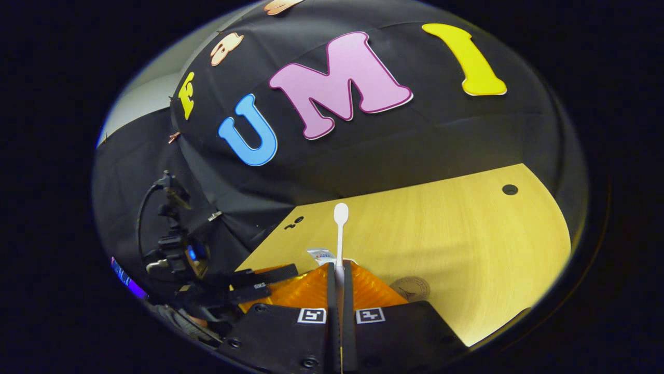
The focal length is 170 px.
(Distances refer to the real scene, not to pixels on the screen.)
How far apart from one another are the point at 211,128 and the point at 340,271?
910mm

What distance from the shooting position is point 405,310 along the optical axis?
0.056 metres

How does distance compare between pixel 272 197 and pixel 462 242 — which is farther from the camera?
pixel 272 197

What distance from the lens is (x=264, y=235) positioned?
0.994 metres

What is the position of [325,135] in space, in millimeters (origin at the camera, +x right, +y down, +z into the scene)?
(-23, -203, 502)

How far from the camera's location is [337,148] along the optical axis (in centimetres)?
52.6

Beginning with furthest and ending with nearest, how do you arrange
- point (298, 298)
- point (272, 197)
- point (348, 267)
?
1. point (272, 197)
2. point (348, 267)
3. point (298, 298)

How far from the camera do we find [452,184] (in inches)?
16.95

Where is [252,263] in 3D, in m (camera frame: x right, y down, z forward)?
(-0.325, 0.328, 0.566)

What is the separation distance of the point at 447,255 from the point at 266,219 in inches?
37.30

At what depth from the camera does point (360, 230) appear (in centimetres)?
48.9

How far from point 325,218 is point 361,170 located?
9.76 inches

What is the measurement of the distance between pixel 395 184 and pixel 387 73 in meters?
0.412

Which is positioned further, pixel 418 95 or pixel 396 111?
pixel 396 111

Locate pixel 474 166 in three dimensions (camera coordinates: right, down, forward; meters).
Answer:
(0.449, -0.091, 0.382)

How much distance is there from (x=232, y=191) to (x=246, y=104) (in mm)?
658

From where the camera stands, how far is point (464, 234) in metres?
0.268

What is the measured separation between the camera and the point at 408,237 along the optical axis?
36.3 cm

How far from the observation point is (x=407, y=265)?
29.1cm

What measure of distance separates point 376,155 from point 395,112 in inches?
6.60

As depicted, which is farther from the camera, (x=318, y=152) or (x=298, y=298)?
(x=318, y=152)

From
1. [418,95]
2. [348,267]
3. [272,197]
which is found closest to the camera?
[348,267]

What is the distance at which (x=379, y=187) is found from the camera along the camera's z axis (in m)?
0.598
